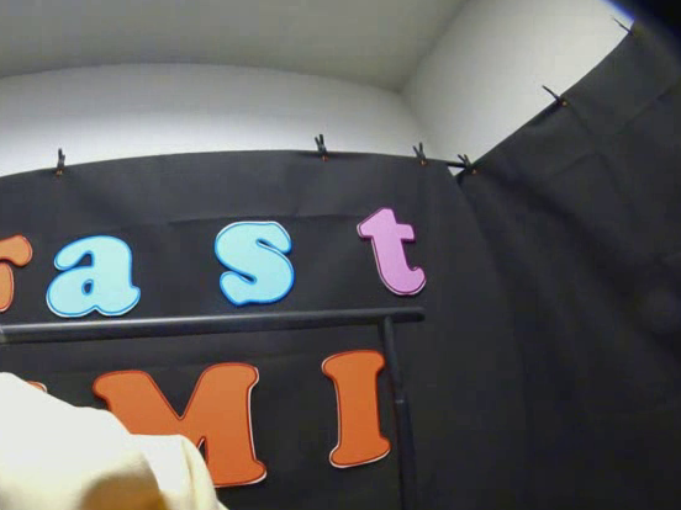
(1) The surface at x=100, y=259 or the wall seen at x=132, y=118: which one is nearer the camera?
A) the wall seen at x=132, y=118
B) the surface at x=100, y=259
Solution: B)
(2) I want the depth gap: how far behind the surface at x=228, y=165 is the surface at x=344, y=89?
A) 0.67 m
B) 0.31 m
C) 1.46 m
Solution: C)
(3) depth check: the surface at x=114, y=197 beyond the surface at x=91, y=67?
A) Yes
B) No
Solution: B)
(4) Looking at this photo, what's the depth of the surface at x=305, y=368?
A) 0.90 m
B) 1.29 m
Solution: A)
